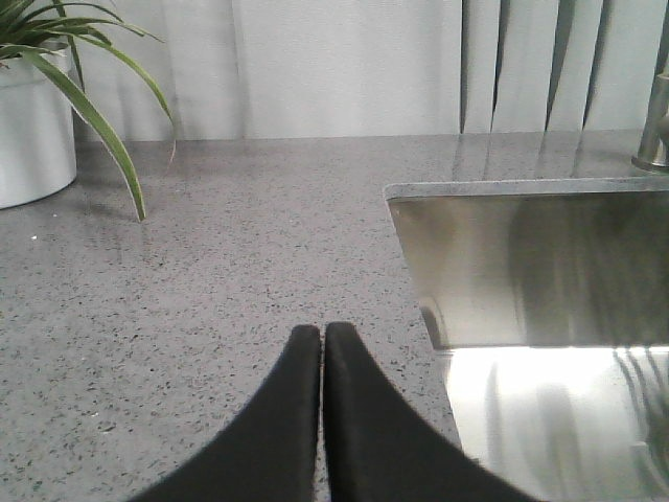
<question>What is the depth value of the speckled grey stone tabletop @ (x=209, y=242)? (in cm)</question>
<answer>~38.8 cm</answer>
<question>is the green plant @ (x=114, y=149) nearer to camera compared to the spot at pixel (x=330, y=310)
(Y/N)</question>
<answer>N</answer>
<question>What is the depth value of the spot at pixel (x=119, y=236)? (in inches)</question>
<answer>~15.7 in</answer>
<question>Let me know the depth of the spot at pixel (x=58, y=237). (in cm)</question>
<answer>~40.0 cm</answer>
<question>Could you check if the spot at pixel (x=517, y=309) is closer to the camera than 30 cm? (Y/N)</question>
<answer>N</answer>
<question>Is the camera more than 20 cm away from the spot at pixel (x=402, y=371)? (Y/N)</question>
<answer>Y</answer>
